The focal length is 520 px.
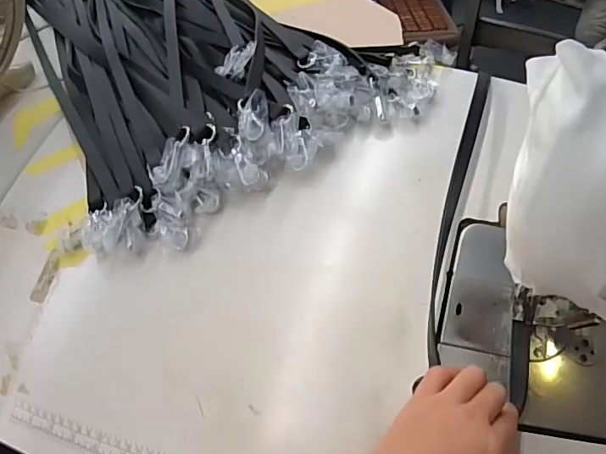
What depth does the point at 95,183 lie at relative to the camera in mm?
490

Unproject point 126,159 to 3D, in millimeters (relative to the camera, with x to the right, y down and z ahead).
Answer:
(-179, -71, 494)

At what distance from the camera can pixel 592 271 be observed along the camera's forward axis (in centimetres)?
21.2

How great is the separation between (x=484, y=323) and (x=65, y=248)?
15.04 inches

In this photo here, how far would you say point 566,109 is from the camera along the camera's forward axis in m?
0.201

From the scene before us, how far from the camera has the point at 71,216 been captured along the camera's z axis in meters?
0.483

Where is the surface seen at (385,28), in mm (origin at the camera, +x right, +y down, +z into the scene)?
(89, -264, 656)

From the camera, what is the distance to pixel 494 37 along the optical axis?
1.688 meters

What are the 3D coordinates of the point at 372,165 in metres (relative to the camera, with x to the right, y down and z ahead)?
(0.064, -0.058, 0.496)

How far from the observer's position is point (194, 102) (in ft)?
1.752

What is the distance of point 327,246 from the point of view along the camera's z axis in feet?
1.429

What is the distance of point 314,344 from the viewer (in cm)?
37.6

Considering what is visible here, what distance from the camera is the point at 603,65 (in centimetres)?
19.4
